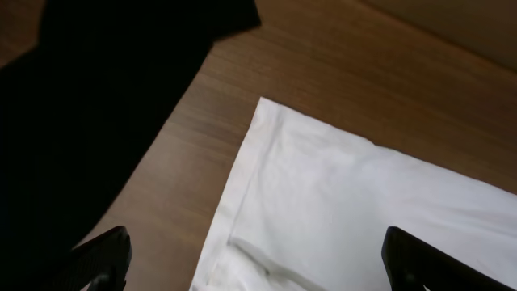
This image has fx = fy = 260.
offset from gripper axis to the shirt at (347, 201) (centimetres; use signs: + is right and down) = 10.8, 12.7
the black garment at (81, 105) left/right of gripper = left
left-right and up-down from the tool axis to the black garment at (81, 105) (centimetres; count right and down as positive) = -21.3, 2.1
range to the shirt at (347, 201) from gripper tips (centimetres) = 24.9
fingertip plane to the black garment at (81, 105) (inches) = 9.0
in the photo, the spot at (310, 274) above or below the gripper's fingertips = below
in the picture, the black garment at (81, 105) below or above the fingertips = above
